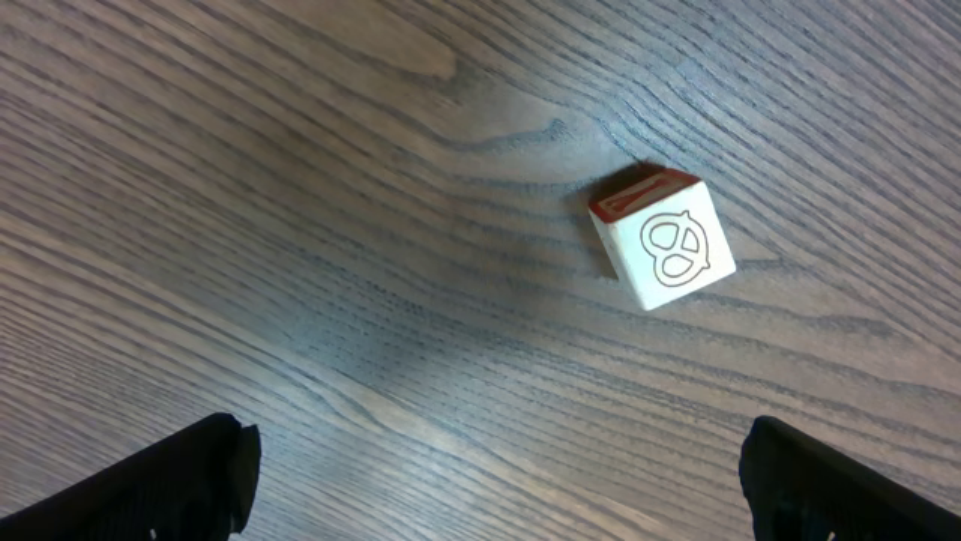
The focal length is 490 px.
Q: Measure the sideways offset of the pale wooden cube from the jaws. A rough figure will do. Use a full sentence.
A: The TCP must translate sideways to align with the pale wooden cube, by 0.05 m right.
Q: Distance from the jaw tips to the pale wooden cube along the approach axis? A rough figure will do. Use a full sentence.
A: Ignoring sideways offset, the pale wooden cube is ahead of the fingertips along the tool axis by 0.06 m.
